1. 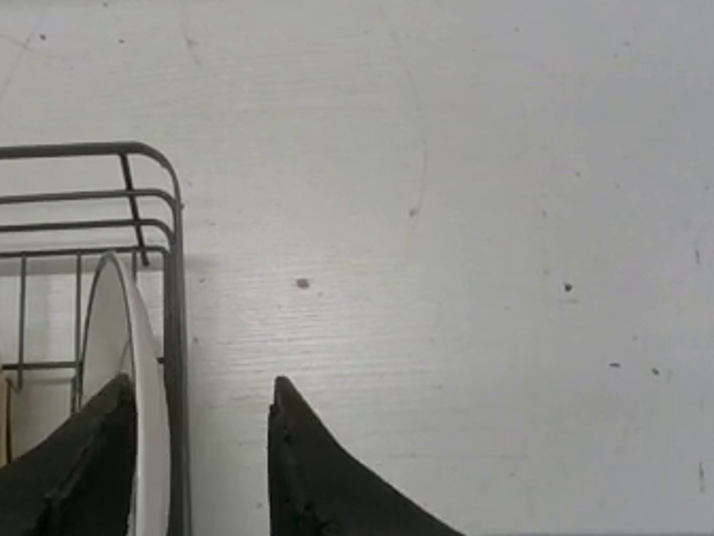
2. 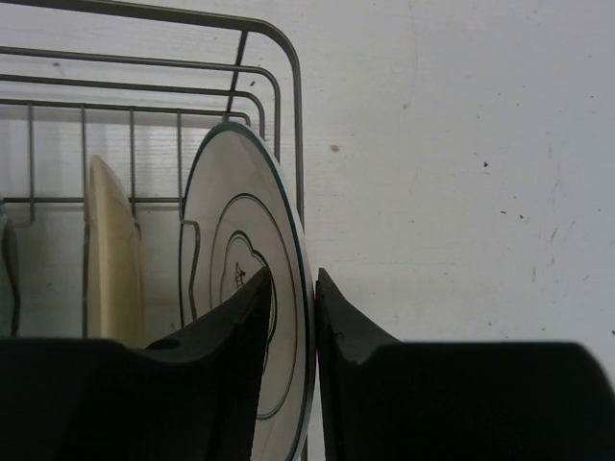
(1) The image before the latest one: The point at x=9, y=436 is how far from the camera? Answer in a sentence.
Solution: Relative to the camera, the point at x=9, y=436 sits at a depth of 415 millimetres.
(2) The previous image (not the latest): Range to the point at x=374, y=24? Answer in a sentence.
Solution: Looking through the camera, the point at x=374, y=24 is about 506 millimetres away.
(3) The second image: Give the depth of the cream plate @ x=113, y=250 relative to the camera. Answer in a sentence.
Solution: The cream plate @ x=113, y=250 appears at a camera distance of 147 millimetres.
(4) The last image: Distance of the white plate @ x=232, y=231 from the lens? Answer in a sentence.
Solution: The camera is separated from the white plate @ x=232, y=231 by 205 millimetres.
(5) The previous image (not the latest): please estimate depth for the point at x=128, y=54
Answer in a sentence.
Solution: The camera depth at the point at x=128, y=54 is 489 millimetres.
